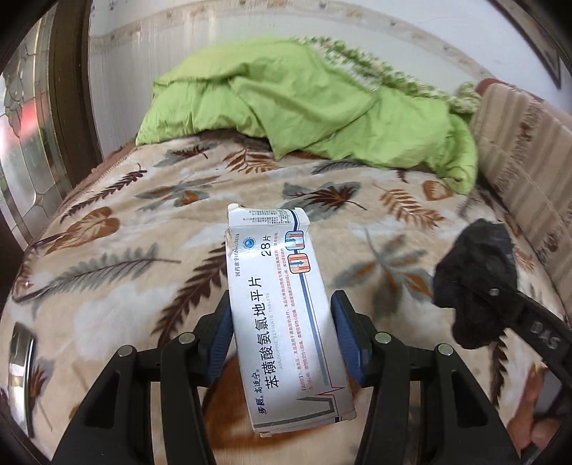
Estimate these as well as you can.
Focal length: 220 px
Prompt: whether the spot at pixel x=113, y=134 is farther from the viewer than the spot at pixel x=406, y=213
Response: Yes.

Prompt: When you look at this photo, can you tell me which of the two, the spot at pixel x=154, y=351 or the spot at pixel x=252, y=94, is positioned farther away from the camera that took it?
Response: The spot at pixel x=252, y=94 is farther.

Prompt: Which is closer to the camera if you compare the spot at pixel x=427, y=279 and the spot at pixel x=376, y=171?
Response: Should be the spot at pixel x=427, y=279.

Prompt: Tell me the distance from the viewpoint to the spot at pixel x=258, y=140.
Response: About 53 centimetres from the camera.

Prompt: So how far is the spot at pixel x=258, y=140 from the spot at pixel x=406, y=213?
Response: Around 40 centimetres, point to point.

